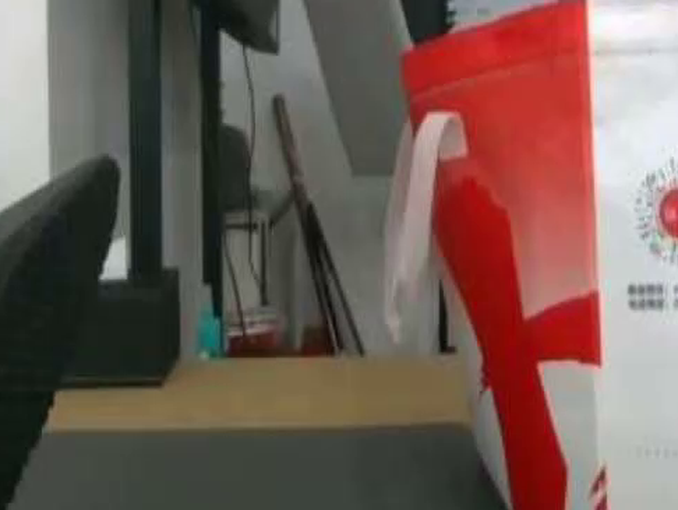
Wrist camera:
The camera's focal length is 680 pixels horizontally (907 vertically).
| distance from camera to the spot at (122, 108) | 1.14 meters. |
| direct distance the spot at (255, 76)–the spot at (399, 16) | 1.43 meters. |
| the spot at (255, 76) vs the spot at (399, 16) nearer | The spot at (399, 16). |
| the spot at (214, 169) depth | 1.55 meters. |
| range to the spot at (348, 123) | 2.09 meters. |
